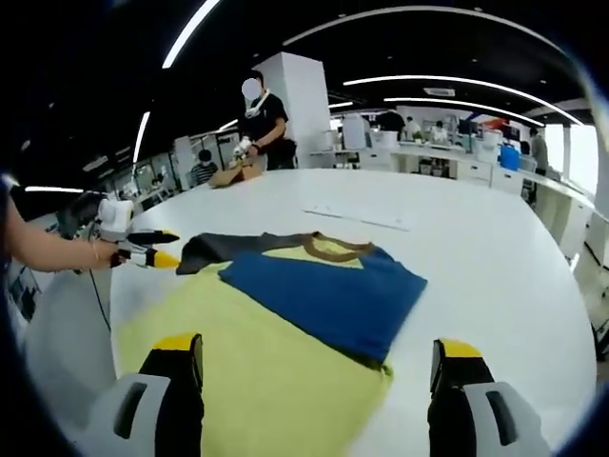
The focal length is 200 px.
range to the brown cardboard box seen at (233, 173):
117.5 cm
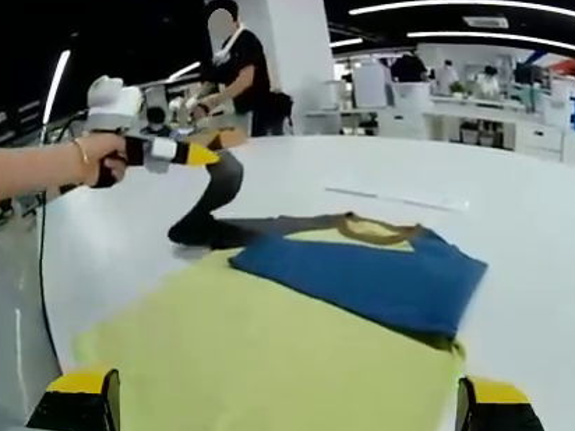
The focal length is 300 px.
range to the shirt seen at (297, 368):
22.6 cm
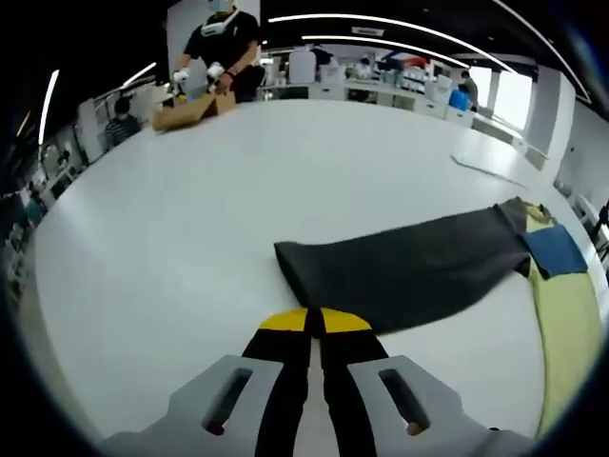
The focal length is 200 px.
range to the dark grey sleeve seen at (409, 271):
15.4 cm
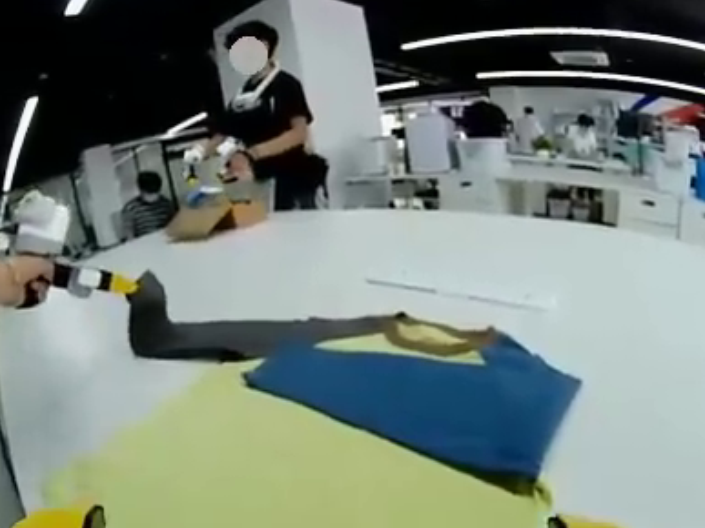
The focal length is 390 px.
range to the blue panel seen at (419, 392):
32.8 cm
